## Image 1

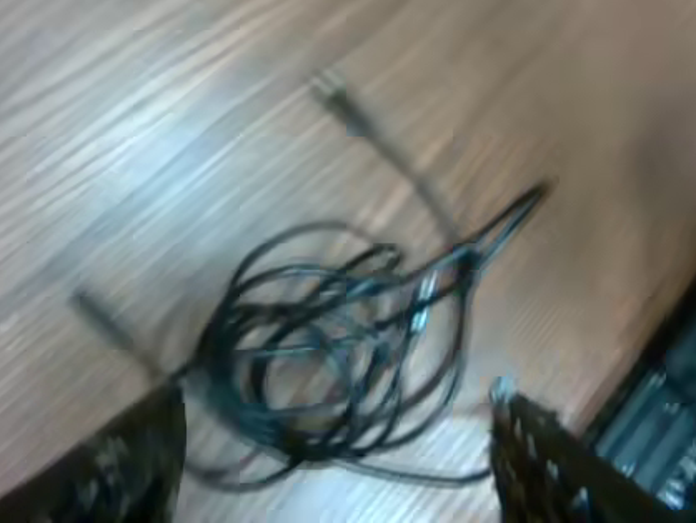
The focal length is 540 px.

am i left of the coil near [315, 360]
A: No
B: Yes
A
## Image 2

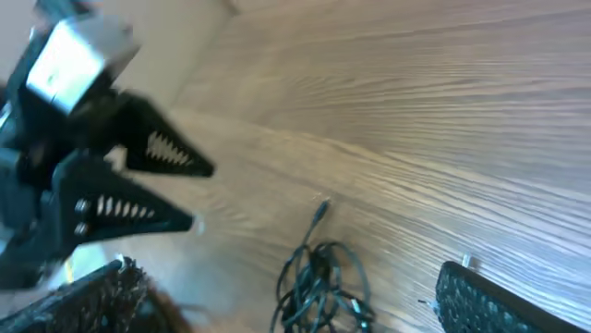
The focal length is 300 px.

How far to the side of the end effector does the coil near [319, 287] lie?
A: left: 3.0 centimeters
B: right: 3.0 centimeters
B
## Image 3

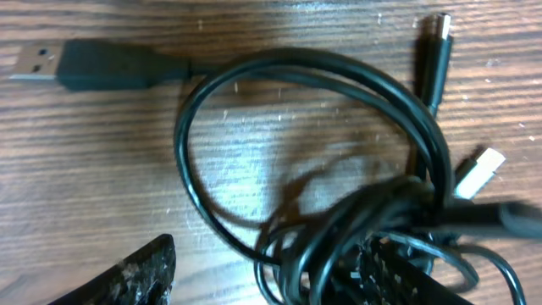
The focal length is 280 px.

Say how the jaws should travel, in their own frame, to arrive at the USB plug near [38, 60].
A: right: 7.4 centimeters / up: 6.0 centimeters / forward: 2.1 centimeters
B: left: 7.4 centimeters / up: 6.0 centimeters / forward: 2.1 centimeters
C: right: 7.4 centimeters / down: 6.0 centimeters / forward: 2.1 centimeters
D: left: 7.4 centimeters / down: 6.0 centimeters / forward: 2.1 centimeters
B
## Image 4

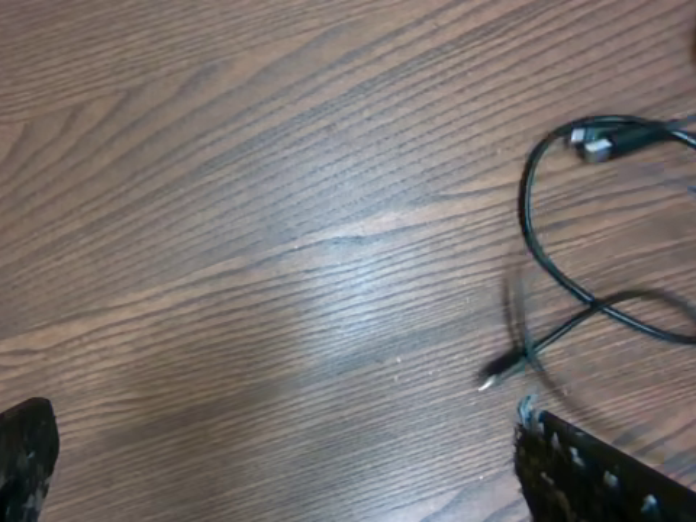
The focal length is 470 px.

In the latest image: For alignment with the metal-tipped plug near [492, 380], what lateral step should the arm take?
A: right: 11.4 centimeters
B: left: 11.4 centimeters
A
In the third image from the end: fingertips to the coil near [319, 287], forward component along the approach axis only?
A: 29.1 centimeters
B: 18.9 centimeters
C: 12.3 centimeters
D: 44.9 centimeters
B
